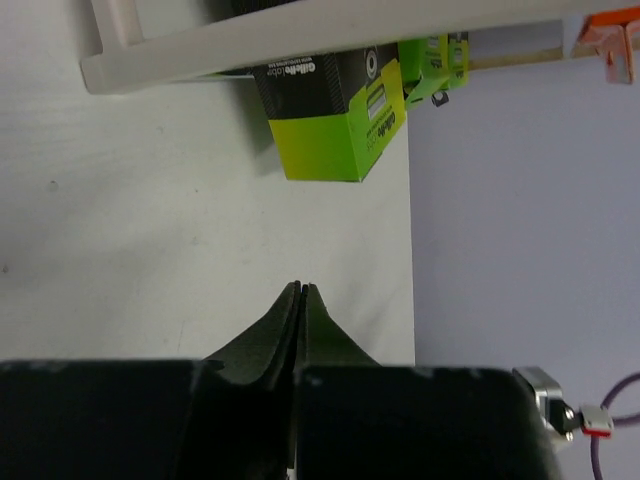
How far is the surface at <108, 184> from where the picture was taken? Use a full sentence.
The surface at <108, 184> is at a depth of 19.0 cm.
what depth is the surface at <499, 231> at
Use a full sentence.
The surface at <499, 231> lies at roughly 60.4 cm from the camera.
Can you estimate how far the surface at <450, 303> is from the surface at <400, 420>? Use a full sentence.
The Euclidean distance from the surface at <400, 420> to the surface at <450, 303> measures 70.4 cm.
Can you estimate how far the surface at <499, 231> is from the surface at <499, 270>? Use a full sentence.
The actual distance between the surface at <499, 270> and the surface at <499, 231> is close to 6.7 cm.
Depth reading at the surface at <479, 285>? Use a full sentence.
From the viewpoint of this photo, the surface at <479, 285> is 65.3 cm away.
